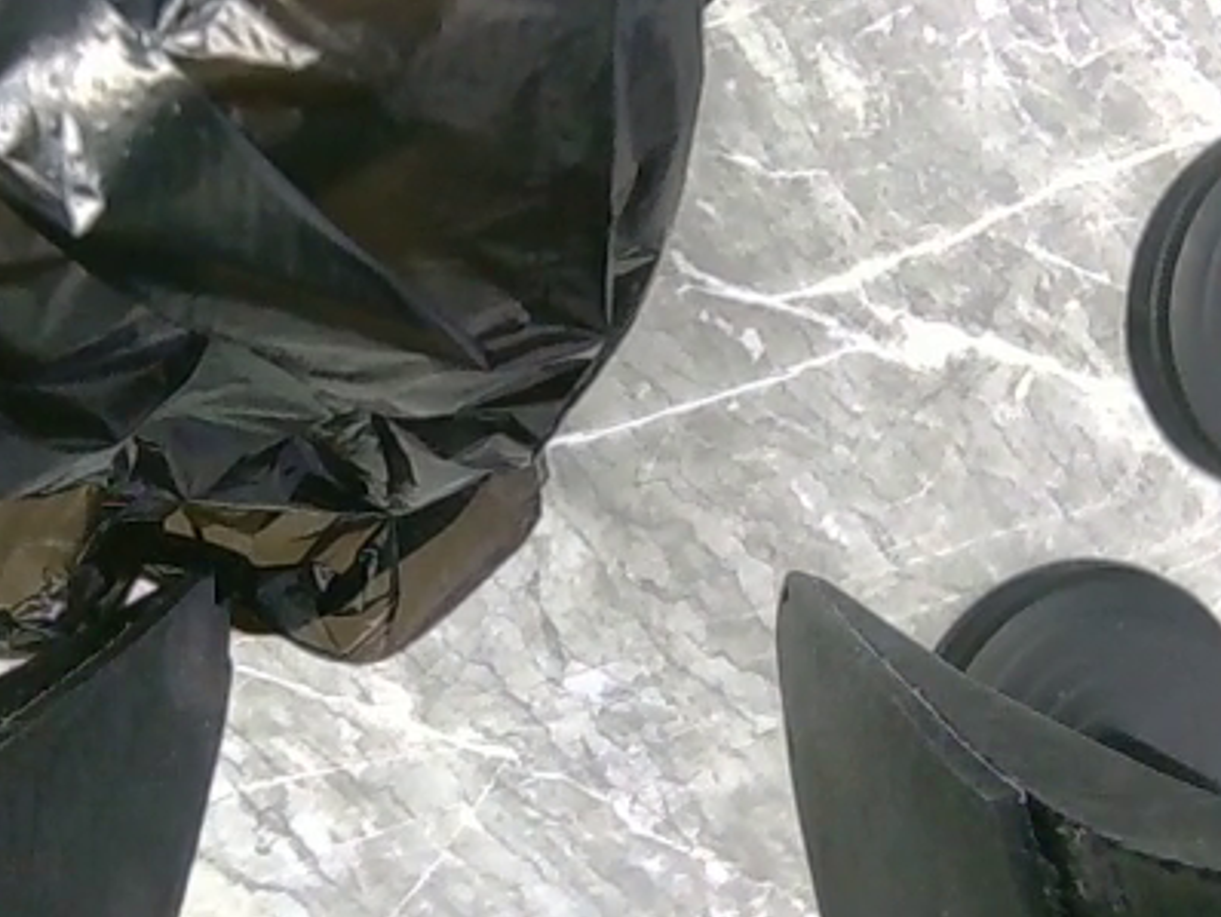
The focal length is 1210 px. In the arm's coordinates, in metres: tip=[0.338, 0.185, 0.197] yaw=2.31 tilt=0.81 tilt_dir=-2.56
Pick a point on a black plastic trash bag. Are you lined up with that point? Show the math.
Black plastic trash bag: at (111, 151)
Spot straight below the gripper: (420, 465)
Error right in the picture ≈ -0.032 m
Error up in the picture ≈ 0.042 m
Picture right, in the arm's axes = (cos(yaw), sin(yaw)) = (cos(2.31), sin(2.31)) = (-0.674, 0.739)
Picture up, in the arm's axes = (-sin(yaw), cos(yaw)) = (-0.739, -0.674)
Move = error right × picture right + error up × picture up = -0.032 × (-0.674, 0.739) + 0.042 × (-0.739, -0.674) = (-0.009, -0.052) m
Target = tip + move = (0.338, 0.185) + (-0.009, -0.052) = (0.329, 0.133) m
Length of the move = √((-0.009)² + (-0.052)²) = 0.053 m
Lined up (within 0.02 m)? 0.053 ≥ 0.02, so no
